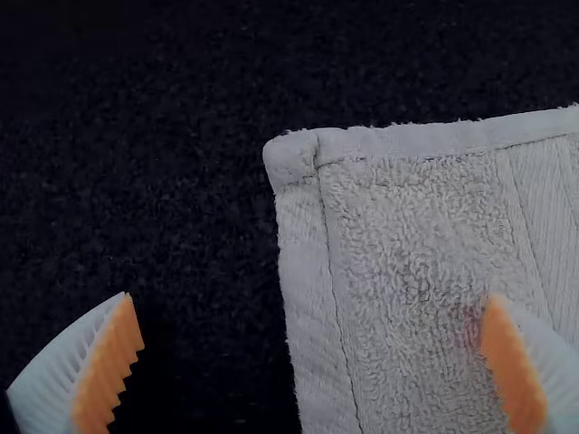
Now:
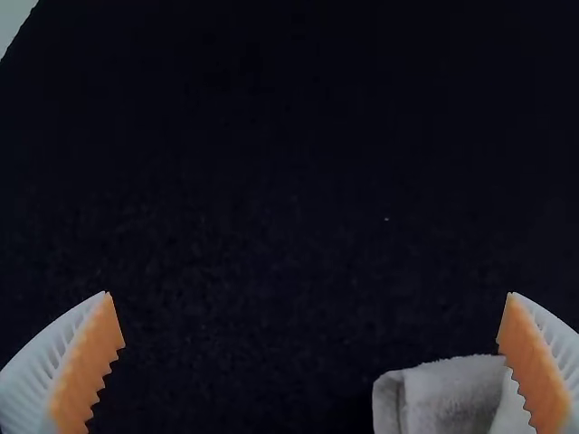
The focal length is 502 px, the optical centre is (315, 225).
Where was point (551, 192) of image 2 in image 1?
out of view
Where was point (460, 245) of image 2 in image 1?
out of view
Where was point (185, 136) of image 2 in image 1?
out of view
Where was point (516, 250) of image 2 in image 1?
out of view
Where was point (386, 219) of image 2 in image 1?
out of view
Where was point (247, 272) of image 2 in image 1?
out of view
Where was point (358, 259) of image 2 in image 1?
out of view
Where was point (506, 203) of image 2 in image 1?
out of view
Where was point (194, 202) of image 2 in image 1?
out of view
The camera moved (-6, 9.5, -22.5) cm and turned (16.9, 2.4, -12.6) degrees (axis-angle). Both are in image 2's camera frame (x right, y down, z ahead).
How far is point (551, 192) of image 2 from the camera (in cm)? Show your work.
Match in image 1: out of view, so can't triangulate
Depth by eye ≈ 33.9 cm
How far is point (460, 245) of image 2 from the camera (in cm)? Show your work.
Match in image 1: out of view, so can't triangulate
Depth by eye ≈ 30.1 cm
